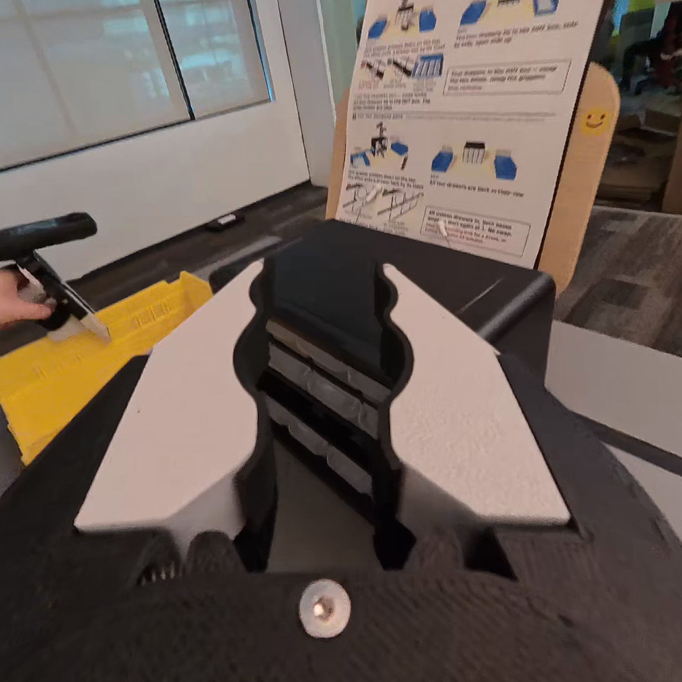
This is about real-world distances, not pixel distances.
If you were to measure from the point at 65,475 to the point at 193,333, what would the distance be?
1.50 inches

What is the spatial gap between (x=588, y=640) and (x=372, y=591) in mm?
23

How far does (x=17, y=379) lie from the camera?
0.602 m

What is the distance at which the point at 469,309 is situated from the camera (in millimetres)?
309

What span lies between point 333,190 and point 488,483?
1.934 ft

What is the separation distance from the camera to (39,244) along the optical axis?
0.524 meters

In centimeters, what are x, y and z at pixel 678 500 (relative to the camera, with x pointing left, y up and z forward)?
(-29.4, -13.6, 41.0)

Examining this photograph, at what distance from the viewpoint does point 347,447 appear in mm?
421

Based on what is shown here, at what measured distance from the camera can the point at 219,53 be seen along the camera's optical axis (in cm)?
297.2

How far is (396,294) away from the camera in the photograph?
0.113 meters

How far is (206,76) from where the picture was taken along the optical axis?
2.964m

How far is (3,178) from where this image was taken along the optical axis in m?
2.329

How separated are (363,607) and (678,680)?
34 mm

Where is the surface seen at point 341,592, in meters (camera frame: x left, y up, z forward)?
(0.000, -0.029, 0.055)

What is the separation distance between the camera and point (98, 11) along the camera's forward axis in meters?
2.407

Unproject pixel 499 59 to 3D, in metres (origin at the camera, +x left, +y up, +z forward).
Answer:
(-0.158, 0.283, 0.420)

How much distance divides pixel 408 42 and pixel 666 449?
51.3cm
